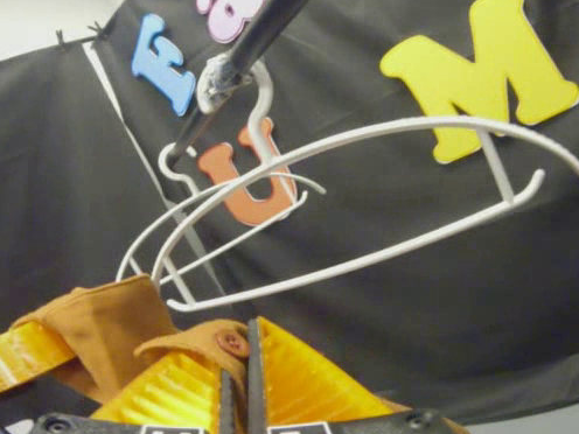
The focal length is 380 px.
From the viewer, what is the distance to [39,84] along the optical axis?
97.2 centimetres

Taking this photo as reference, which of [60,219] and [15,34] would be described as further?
[15,34]

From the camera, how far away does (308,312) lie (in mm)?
1142

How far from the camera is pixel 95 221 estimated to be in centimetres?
105.8

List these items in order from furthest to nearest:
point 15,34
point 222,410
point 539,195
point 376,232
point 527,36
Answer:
point 15,34 > point 376,232 > point 539,195 > point 527,36 > point 222,410

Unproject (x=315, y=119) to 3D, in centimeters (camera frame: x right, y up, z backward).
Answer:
(6.8, 26.4, -87.0)

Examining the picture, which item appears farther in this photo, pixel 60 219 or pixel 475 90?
pixel 60 219

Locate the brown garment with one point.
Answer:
(105, 322)

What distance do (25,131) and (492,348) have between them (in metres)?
1.622

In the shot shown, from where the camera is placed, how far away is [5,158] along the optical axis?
0.912m

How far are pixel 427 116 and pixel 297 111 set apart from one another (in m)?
0.317

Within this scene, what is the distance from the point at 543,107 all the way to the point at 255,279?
986mm

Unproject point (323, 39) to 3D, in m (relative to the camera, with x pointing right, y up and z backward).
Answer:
(0.095, 0.470, -0.787)

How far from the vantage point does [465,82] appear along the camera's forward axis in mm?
678

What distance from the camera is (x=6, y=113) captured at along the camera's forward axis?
2.981ft

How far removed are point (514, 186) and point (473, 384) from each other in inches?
29.64

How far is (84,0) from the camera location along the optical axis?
5.914ft

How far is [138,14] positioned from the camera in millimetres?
1001
